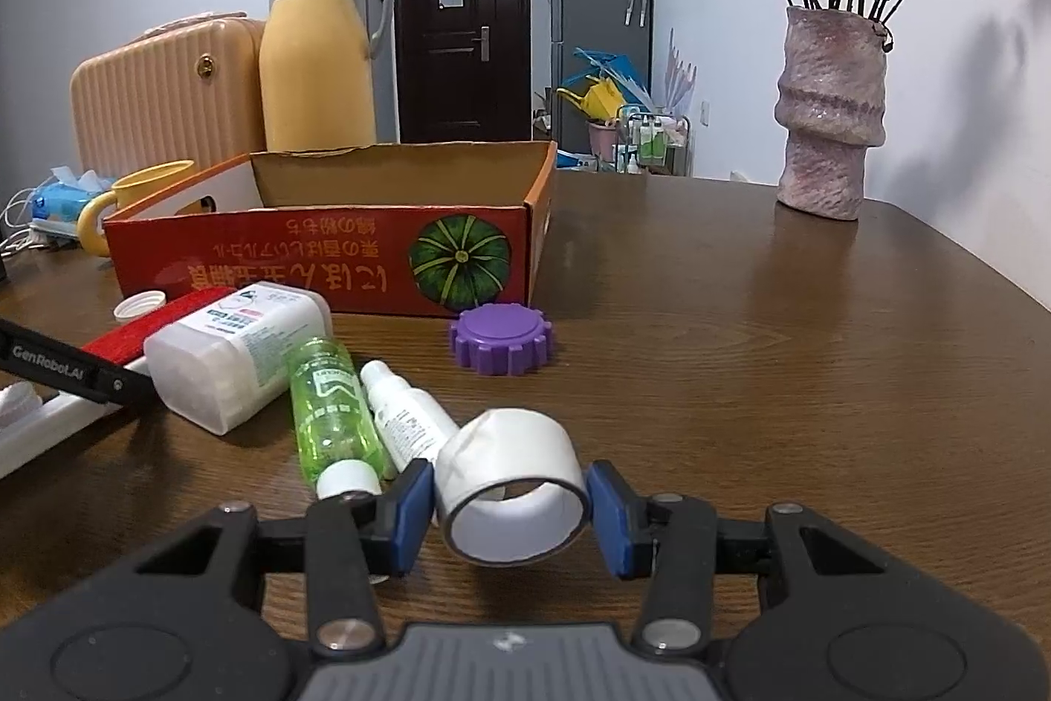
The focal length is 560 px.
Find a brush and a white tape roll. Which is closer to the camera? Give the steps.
Brush: at (131, 341), depth ≈ 25.4 cm
White tape roll: at (511, 475), depth ≈ 12.5 cm
Compare the depths: 12.5 < 25.4
Closer: white tape roll
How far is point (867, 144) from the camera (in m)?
0.491
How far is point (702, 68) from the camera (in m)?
1.763
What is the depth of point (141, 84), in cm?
52.9
